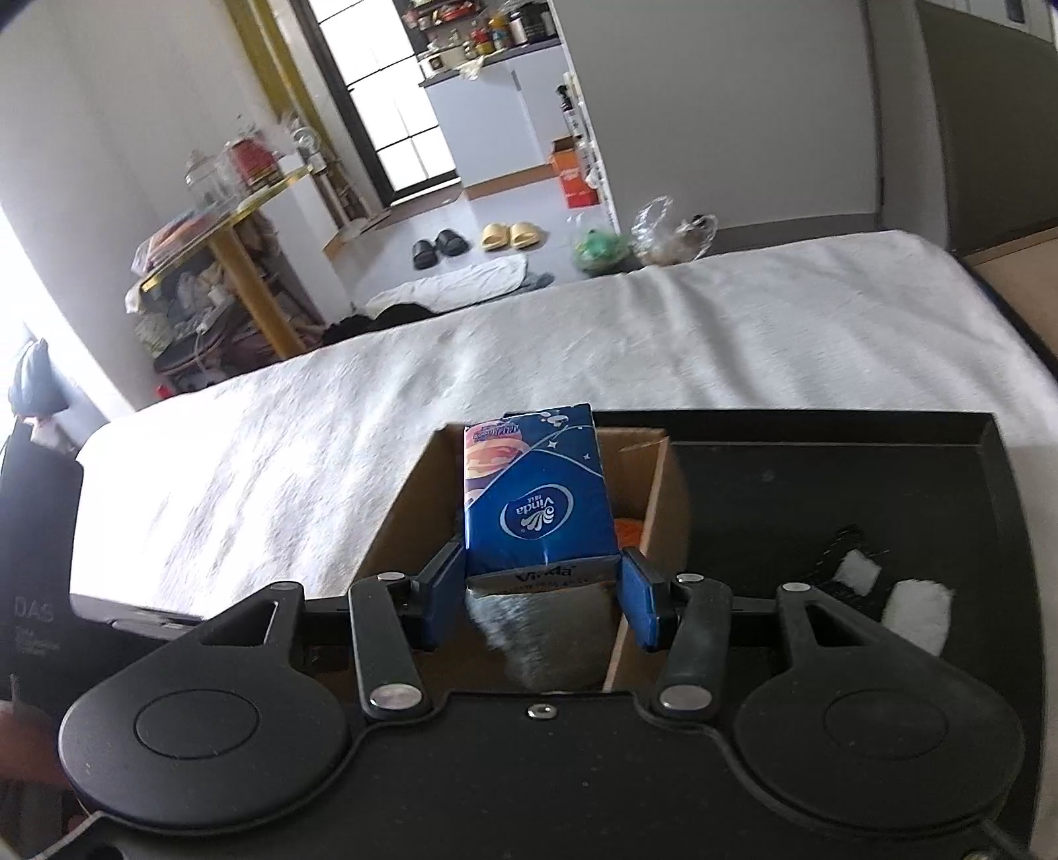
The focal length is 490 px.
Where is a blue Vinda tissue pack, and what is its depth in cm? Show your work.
Position in the image: (537, 520)
Endpoints: (464, 514), (605, 490)
Size in pixels = √((605 - 464)² + (514 - 490)²) = 143 px
Physical size ≈ 3.9 cm
Depth = focal length × physical size / size in pixels = 490 × 3.9 / 143 = 13.4 cm
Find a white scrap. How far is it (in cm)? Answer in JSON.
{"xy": [857, 571], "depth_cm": 22.6}
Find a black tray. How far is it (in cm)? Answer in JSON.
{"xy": [927, 488], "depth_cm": 25.3}
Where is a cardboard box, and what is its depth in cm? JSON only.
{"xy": [578, 192], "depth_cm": 179.8}
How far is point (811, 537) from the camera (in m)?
0.268
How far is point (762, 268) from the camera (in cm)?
47.9
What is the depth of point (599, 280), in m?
0.552
